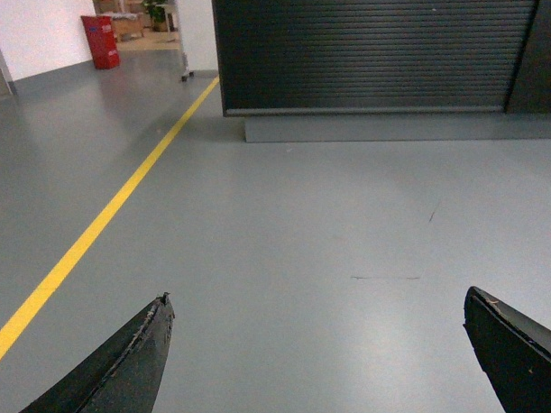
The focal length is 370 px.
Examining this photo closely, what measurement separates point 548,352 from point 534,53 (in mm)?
1998

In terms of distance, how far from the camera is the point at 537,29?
1541 millimetres

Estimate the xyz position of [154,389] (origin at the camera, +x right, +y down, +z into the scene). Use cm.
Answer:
(-3.0, 4.5, 8.8)

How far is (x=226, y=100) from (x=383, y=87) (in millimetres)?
729

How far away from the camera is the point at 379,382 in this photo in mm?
707

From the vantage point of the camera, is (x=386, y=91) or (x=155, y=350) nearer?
(x=155, y=350)

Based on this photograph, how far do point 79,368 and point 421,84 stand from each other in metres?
1.844

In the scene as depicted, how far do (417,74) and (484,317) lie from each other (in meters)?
1.781

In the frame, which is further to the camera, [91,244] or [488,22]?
[488,22]

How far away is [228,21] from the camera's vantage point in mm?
1565

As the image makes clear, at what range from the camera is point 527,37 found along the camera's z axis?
5.130 feet

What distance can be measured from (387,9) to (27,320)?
1.672m

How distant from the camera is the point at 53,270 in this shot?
103.3 centimetres

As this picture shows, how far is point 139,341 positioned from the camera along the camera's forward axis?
8.0 cm

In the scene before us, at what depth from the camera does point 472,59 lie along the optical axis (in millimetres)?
1612

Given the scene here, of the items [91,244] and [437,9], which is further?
[437,9]

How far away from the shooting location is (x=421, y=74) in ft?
5.391

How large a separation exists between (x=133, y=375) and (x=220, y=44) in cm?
170.6

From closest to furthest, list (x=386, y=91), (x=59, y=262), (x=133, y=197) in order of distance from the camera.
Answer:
(x=59, y=262)
(x=133, y=197)
(x=386, y=91)

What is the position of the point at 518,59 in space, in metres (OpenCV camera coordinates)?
(1.095, -0.665, 1.609)

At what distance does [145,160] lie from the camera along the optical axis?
5.619ft

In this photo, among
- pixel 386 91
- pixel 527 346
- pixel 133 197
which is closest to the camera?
pixel 527 346

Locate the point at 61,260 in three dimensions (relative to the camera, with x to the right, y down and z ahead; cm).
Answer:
(-62.8, 15.9, 107.2)
